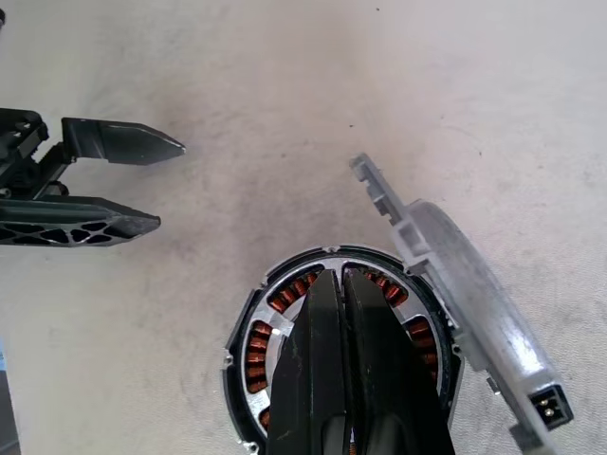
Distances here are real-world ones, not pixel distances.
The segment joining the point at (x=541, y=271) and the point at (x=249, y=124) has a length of 0.206 m.
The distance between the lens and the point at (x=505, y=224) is 0.189 m.
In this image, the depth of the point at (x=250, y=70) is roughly 0.313 m.
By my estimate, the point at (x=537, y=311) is 0.166 m from the camera.
